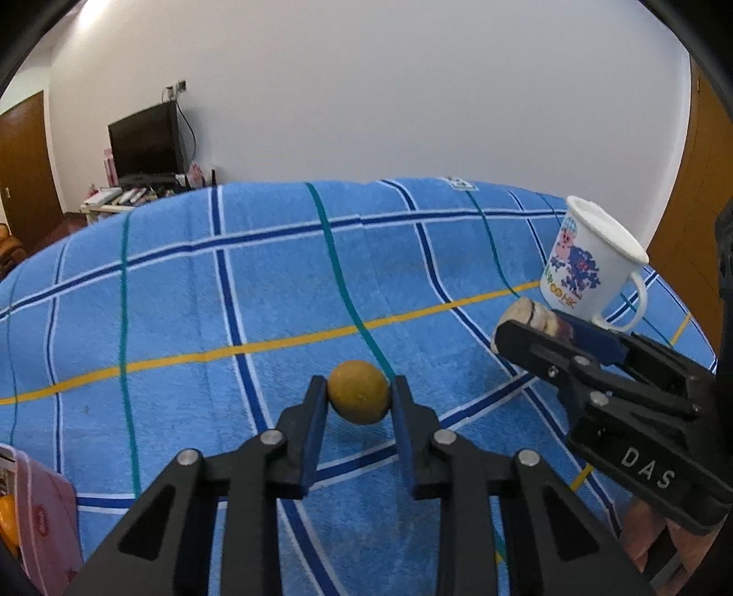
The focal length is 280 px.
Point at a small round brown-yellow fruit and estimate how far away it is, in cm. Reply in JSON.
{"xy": [357, 385], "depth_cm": 10.8}
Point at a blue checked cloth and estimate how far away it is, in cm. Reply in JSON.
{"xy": [225, 266], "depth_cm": 16.7}
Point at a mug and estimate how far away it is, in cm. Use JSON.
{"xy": [594, 257], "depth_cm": 16.2}
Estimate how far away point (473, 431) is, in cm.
13.2
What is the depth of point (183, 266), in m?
0.159
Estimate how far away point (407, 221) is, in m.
0.211
